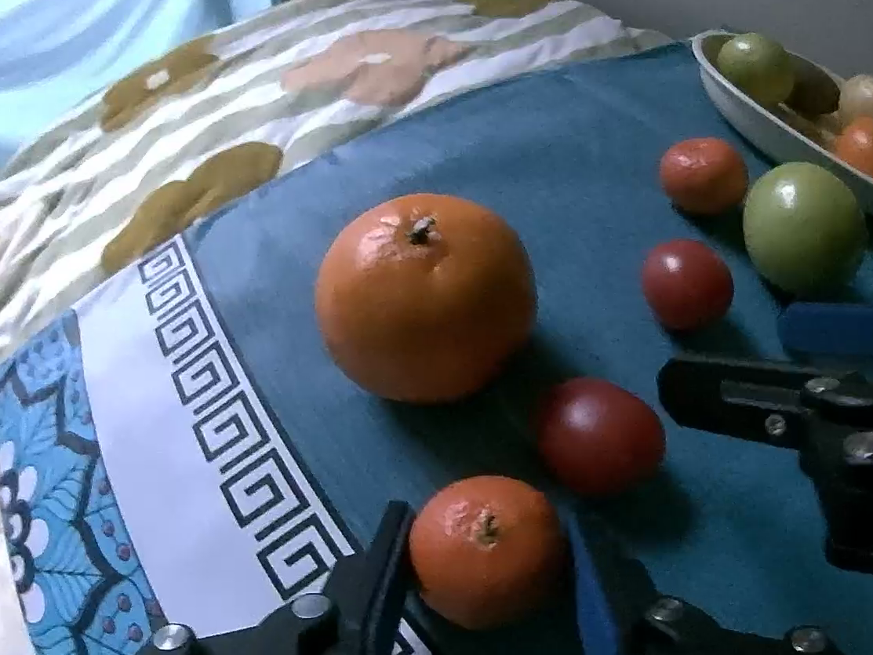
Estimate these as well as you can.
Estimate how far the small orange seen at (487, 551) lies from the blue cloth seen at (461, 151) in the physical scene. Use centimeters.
~18.2 centimeters.
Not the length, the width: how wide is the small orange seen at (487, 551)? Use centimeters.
~3.4 centimeters.
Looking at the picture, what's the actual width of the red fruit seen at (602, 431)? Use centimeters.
~3.4 centimeters.
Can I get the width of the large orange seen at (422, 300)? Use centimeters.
~5.7 centimeters.
